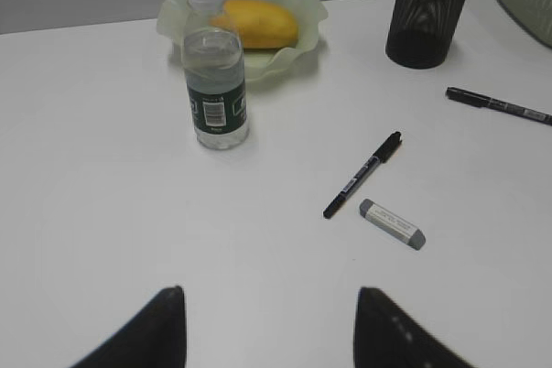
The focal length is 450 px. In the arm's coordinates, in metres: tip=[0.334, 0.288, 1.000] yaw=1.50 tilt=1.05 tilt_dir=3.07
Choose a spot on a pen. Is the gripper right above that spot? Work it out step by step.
Pen: pixel (362, 174)
Where the gripper would land: below the image
Error right in the image ≈ 0.099 m
Error up in the image ≈ 0.256 m
Image right, in the arm's axes = (cos(yaw), sin(yaw)) = (cos(1.50), sin(1.50)) = (0.071, 0.997)
Image up, in the arm's axes = (-sin(yaw), cos(yaw)) = (-0.997, 0.071)
Move = error right × image right + error up × image up = 0.099 × (0.071, 0.997) + 0.256 × (-0.997, 0.071) = (-0.248, 0.117) m
Goal = tip + move = (0.334, 0.288) + (-0.248, 0.117) = (0.086, 0.405) m
Distance to move = √((-0.248)² + 0.117²) = 0.274 m
Lined up (within 0.02 m)? 0.274 ≥ 0.02, so no
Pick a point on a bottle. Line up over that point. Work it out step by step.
Bottle: pixel (215, 87)
Where the gripper would land: below the image
Error right in the image ≈ -0.047 m
Error up in the image ≈ 0.300 m
Image right, in the arm's axes = (cos(yaw), sin(yaw)) = (cos(1.50), sin(1.50)) = (0.071, 0.997)
Image up, in the arm's axes = (-sin(yaw), cos(yaw)) = (-0.997, 0.071)
Move = error right × image right + error up × image up = -0.047 × (0.071, 0.997) + 0.300 × (-0.997, 0.071) = (-0.302, -0.026) m
Goal = tip + move = (0.334, 0.288) + (-0.302, -0.026) = (0.032, 0.262) m
Distance to move = √((-0.302)² + (-0.026)²) = 0.303 m
Lined up before the move (within 0.02 m)? 0.303 ≥ 0.02, so no
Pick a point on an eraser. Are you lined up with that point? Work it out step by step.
Eraser: pixel (392, 223)
Where the gripper would land: below the image
Error right in the image ≈ 0.117 m
Error up in the image ≈ 0.192 m
Image right, in the arm's axes = (cos(yaw), sin(yaw)) = (cos(1.50), sin(1.50)) = (0.071, 0.997)
Image up, in the arm's axes = (-sin(yaw), cos(yaw)) = (-0.997, 0.071)
Move = error right × image right + error up × image up = 0.117 × (0.071, 0.997) + 0.192 × (-0.997, 0.071) = (-0.183, 0.130) m
Goal = tip + move = (0.334, 0.288) + (-0.183, 0.130) = (0.151, 0.418) m
Distance to move = √((-0.183)² + 0.130²) = 0.224 m
Lined up (within 0.02 m)? 0.224 ≥ 0.02, so no
